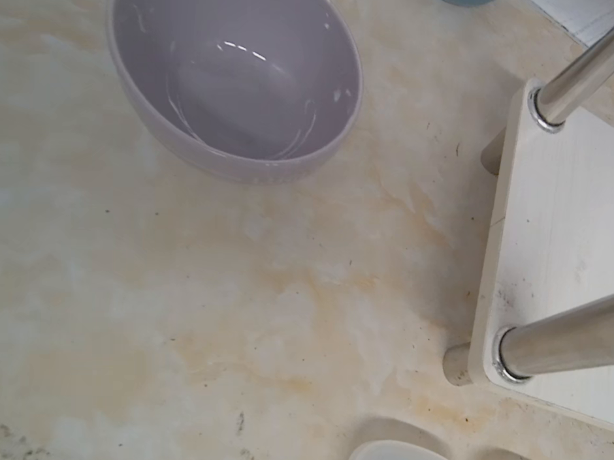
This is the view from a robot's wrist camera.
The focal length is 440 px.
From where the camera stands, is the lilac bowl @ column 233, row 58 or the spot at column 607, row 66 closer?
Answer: the spot at column 607, row 66
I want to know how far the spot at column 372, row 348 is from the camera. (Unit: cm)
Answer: roughly 26.2 cm
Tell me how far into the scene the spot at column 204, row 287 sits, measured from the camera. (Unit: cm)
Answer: roughly 25.7 cm
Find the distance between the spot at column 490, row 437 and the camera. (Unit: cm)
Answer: roughly 25.7 cm
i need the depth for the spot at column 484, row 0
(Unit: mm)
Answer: roughly 350 mm
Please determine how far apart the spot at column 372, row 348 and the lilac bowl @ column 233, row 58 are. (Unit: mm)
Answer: roughly 176 mm
